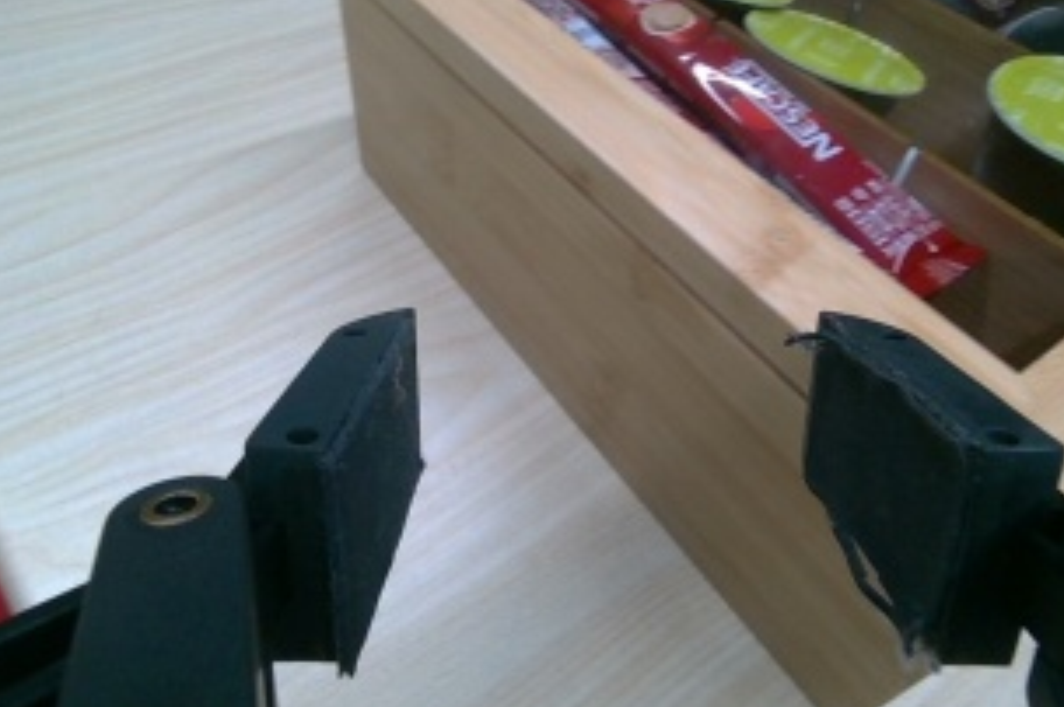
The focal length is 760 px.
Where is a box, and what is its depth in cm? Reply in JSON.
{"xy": [642, 267], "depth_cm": 15.4}
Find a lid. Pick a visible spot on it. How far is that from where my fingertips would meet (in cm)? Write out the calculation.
Where the fingertips would meet: at (622, 376), depth ≈ 11.2 cm
Lid: at (806, 40), depth ≈ 21.2 cm
Forward = object depth - fingertip depth = 21.2 - 11.2 = 10.0 cm
Right of the fingertips ≈ 6.1 cm
Down from the fingertips ≈ -8.8 cm
Total distance = √(forward² + right² + down²) = √(10.0² + 6.1² + (-8.8)²) = 14.7 cm
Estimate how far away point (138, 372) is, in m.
0.213
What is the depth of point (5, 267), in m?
0.235
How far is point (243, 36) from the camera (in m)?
0.333
